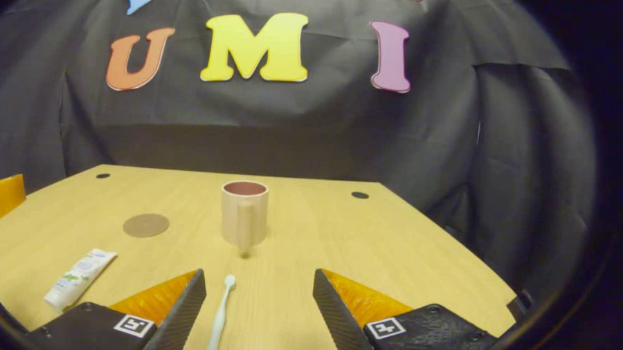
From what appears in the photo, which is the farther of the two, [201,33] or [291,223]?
[201,33]

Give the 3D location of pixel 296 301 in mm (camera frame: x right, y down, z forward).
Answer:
(-10, 179, 234)

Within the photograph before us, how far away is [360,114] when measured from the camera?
2.280 ft

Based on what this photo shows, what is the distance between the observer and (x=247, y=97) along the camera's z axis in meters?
0.639

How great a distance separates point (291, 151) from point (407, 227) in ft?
1.450

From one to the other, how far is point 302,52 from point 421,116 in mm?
476

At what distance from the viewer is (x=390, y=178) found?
2.578ft

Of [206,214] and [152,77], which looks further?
[152,77]

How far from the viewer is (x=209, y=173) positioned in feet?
2.249

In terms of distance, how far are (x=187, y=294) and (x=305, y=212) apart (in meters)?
0.415

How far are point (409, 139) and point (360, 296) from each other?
0.734 meters

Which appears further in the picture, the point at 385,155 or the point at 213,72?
the point at 385,155

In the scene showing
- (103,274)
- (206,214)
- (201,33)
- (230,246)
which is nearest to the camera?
(103,274)

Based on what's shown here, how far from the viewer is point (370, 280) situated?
0.289m

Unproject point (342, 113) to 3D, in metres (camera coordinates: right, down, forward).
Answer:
(0.108, -0.224, 0.689)

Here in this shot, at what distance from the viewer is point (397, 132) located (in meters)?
0.725

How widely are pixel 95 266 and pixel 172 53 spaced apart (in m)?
0.778

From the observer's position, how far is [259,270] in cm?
28.5

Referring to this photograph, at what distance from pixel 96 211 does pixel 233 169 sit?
0.467 meters

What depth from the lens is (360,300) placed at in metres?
0.105

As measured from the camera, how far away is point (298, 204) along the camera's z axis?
543mm

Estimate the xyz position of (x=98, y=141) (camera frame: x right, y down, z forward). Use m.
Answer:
(-0.832, -0.164, 0.567)

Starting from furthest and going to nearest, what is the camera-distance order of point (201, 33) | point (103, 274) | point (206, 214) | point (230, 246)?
1. point (201, 33)
2. point (206, 214)
3. point (230, 246)
4. point (103, 274)
